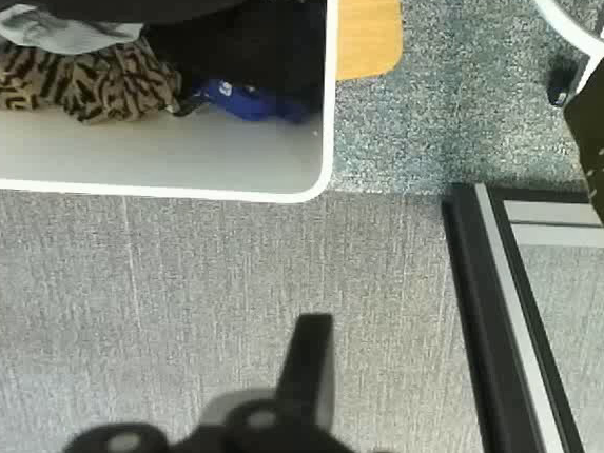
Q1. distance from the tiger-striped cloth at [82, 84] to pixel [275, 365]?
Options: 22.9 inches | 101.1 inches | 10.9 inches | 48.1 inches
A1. 48.1 inches

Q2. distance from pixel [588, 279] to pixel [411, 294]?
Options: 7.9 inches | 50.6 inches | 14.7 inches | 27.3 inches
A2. 14.7 inches

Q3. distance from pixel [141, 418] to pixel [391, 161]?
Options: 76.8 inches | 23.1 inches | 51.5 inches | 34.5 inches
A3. 34.5 inches

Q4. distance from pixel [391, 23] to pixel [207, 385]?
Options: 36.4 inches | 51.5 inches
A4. 51.5 inches

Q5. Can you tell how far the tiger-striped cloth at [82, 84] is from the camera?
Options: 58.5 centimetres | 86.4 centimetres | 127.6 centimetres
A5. 58.5 centimetres

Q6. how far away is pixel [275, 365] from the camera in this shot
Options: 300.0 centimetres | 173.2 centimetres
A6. 173.2 centimetres

